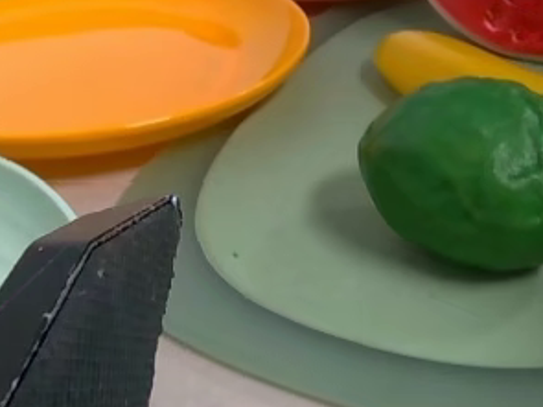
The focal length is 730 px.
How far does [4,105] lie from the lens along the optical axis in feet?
0.967

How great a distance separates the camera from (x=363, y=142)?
20.6cm

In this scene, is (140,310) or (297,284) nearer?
(140,310)

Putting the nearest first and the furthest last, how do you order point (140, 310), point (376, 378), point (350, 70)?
point (140, 310) < point (376, 378) < point (350, 70)

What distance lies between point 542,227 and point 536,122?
2.8 cm

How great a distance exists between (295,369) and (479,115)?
3.18 inches

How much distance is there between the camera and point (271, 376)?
18.1cm

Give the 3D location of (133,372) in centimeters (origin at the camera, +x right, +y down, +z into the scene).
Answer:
(-1.5, 1.9, 8.6)

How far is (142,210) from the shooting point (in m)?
0.091

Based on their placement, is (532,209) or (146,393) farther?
(532,209)

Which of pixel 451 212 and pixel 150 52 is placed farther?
pixel 150 52

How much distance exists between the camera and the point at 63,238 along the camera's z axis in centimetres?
8.1

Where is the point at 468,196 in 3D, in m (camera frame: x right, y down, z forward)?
(0.051, -0.002, 0.182)

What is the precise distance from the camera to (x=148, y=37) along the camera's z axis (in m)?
0.353

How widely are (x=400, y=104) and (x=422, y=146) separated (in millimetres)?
19

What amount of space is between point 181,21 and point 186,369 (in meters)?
0.226

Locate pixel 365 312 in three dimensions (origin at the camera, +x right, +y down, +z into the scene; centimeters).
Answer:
(2.6, 2.9, 19.4)

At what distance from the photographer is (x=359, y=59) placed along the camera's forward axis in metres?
0.333

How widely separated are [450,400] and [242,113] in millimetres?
152

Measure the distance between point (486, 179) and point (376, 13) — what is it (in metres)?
0.229

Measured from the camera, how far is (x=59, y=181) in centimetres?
25.2

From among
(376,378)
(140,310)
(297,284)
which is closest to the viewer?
(140,310)

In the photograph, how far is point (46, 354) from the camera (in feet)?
0.221
